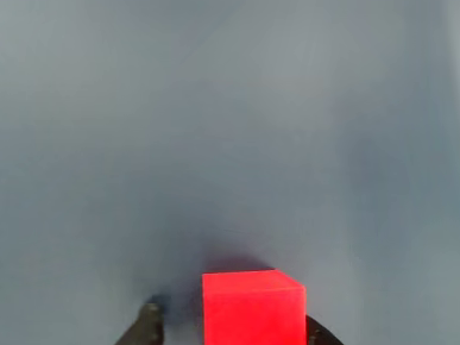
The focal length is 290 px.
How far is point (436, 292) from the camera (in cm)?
15.6
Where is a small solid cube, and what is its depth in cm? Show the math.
Pixel: (254, 334)
Edges: (203, 336), (305, 333)
Span in pixels = sqrt((305 - 203)**2 + (336 - 333)**2) = 102 px
Real span ~ 3.7 cm
Depth = focal length * real span / span in pixels = 290 * 3.7 / 102 = 10.5 cm
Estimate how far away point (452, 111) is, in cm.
15.5
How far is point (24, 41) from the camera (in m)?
0.13
